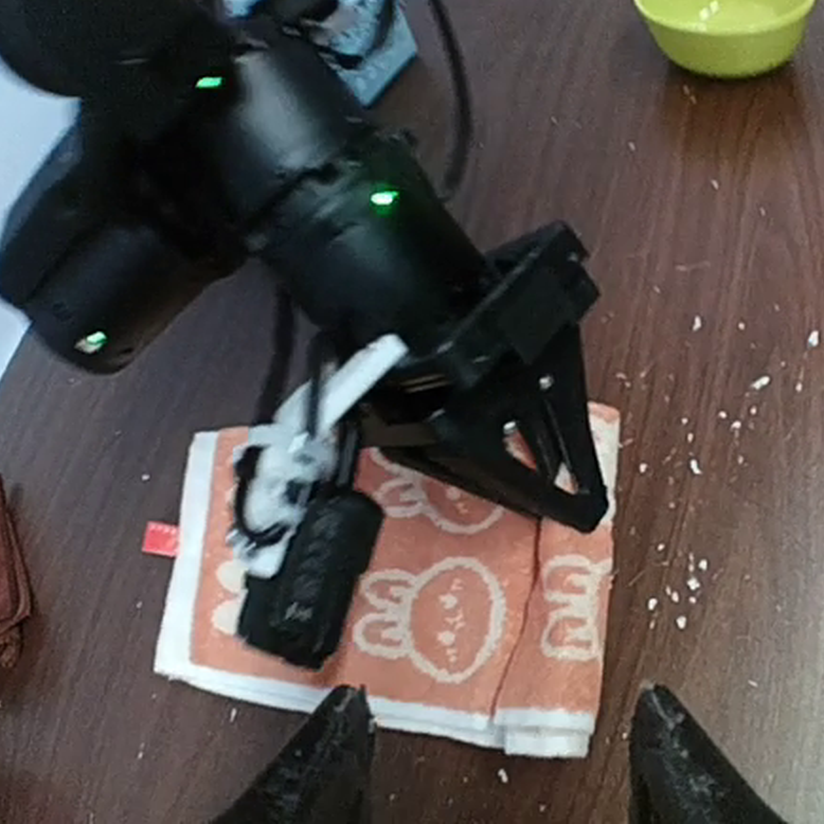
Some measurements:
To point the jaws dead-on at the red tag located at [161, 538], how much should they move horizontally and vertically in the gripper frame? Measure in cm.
18.7 cm to the left / 12.0 cm down.
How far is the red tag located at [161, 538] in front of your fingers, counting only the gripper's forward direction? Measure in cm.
Roughly 19.0 cm.
